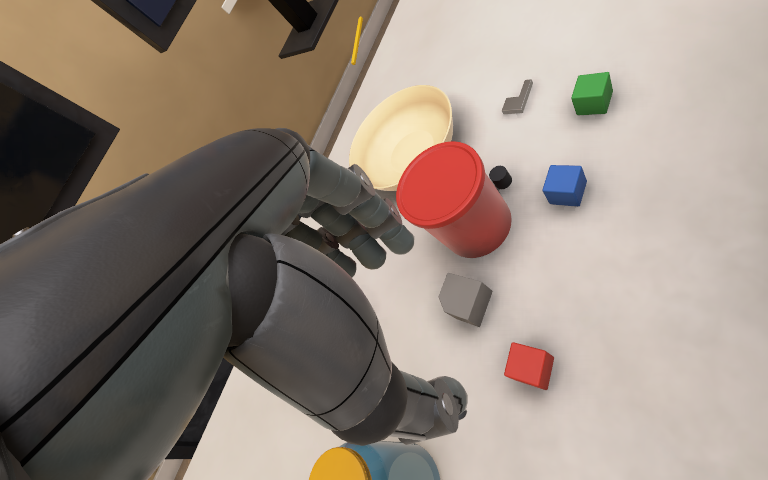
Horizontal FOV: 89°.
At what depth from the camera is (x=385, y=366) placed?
11.0 centimetres

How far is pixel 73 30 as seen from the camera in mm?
1296

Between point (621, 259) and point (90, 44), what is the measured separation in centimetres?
170.1

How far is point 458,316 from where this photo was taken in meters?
0.419

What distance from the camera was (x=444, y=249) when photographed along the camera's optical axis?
0.504m

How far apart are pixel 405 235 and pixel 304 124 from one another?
194.2 cm

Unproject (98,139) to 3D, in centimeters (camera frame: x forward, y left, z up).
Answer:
(71.1, 51.8, 18.2)

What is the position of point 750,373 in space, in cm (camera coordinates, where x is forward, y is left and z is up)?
(29.9, -28.0, -10.2)

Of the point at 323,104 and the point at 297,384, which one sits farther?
the point at 323,104

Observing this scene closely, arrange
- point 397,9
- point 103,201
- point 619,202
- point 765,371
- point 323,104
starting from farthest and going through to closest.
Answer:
point 323,104 → point 397,9 → point 619,202 → point 765,371 → point 103,201

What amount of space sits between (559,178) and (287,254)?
0.393m

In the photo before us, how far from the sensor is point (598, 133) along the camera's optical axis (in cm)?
44.7

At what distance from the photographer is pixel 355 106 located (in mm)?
751

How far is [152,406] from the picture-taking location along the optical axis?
0.198 feet

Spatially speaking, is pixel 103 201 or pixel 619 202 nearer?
pixel 103 201

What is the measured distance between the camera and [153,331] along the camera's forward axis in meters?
0.062

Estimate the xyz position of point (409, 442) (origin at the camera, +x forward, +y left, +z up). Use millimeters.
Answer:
(148, -10, -76)

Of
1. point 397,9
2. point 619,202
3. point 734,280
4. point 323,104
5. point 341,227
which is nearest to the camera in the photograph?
point 341,227

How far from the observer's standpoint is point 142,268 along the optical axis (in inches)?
2.59

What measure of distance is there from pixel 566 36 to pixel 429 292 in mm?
391

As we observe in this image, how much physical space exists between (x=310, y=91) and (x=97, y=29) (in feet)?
2.978

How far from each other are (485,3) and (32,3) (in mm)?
1421

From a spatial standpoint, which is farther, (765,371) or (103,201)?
(765,371)
